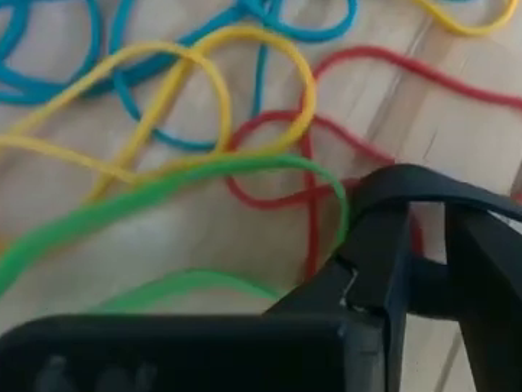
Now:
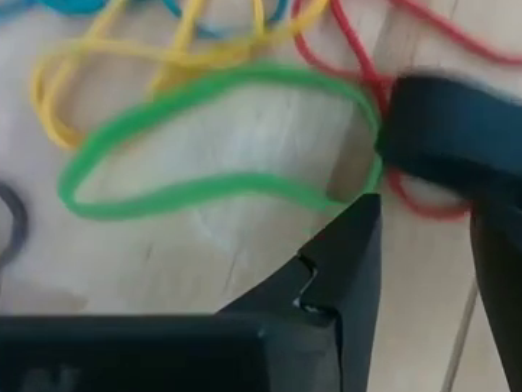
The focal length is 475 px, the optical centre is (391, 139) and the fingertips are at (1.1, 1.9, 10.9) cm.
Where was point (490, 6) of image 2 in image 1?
[468, 142]
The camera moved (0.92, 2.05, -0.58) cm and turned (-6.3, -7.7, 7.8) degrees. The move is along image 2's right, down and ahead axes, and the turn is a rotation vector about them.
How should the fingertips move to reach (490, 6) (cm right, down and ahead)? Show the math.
Same point in image 1: (468, 142)
Lens distortion: small
With the camera's turn undone = (468, 142) rotated by (6.3, 7.7, -7.8) degrees = (532, 74)
Parallax in y = 74 - 6 = 68 px
Pixels from centre = 74 - 139 = -65 px
Depth = (focal length · move down - pixels from centre · move ahead) / parallax = (475 · 2.05 - (-65) · (-0.58)) / 68 = (973.75 - 37.7) / 68 = 936.05 / 68 = 13.8 cm
Right of the camera = (x - centre x) · depth / focal length = (490 - 391) · 13.8 / 475 = 2.9 cm
Down from the camera = (y - centre y) · depth / focal length = (6 - 139) · 13.8 / 475 = -3.9 cm
Offset = (right, down, depth) - fingertips = (2.9, -3.9, 13.8) - (1.1, 1.9, 10.9) = (1.8, -5.8, 2.9) cm
Between the fingers? no
